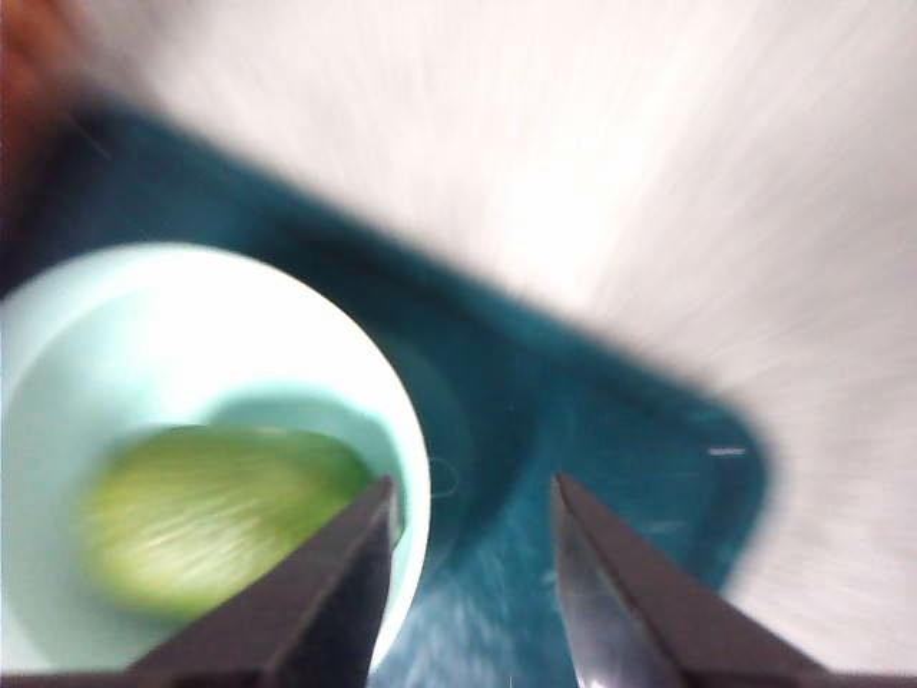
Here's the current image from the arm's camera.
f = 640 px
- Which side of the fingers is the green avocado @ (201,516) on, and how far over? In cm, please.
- left: 7 centimetres
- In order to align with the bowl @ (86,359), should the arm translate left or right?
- left
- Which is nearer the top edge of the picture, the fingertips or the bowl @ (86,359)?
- the bowl @ (86,359)
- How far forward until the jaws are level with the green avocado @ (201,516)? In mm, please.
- roughly 30 millimetres
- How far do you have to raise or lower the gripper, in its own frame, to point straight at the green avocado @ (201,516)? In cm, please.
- down: 3 centimetres
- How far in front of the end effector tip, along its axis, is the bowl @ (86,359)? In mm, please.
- roughly 68 millimetres
